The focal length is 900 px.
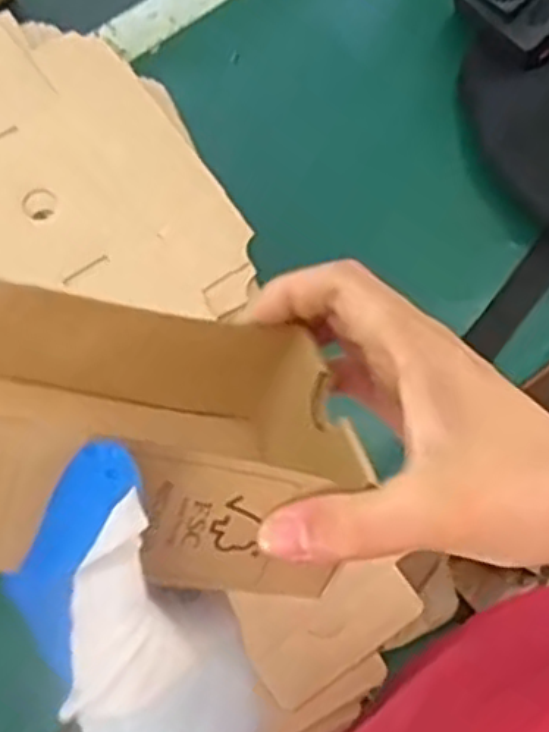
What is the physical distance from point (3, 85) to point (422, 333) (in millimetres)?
382

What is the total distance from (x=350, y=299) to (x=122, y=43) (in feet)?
1.406

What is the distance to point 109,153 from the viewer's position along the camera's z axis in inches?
21.71

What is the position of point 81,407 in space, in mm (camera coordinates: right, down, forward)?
(-73, 16, 339)

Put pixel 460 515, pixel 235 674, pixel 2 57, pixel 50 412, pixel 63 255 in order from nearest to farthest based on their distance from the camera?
1. pixel 460 515
2. pixel 235 674
3. pixel 50 412
4. pixel 63 255
5. pixel 2 57

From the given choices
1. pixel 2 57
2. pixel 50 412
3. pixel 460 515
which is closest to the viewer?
pixel 460 515

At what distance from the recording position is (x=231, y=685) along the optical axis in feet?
0.981

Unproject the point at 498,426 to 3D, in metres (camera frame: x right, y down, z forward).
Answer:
(0.072, 0.019, 0.287)

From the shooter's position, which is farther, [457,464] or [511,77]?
[511,77]

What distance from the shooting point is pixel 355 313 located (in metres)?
0.313

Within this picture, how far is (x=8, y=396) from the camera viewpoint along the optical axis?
328mm

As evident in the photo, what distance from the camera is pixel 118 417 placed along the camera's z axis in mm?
346

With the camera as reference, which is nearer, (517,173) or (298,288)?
(298,288)

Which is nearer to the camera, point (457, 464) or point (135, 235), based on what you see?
point (457, 464)

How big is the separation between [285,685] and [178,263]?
0.792 feet

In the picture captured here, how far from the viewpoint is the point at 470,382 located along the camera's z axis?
29.3 cm

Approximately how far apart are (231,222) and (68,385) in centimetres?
22.7

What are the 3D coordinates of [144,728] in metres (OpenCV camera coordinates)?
(-0.040, 0.110, 0.270)

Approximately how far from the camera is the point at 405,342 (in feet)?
0.989

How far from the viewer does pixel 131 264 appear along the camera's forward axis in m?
0.523

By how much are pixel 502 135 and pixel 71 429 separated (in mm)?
374

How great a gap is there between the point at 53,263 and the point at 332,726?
11.69 inches

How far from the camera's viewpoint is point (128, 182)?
544mm
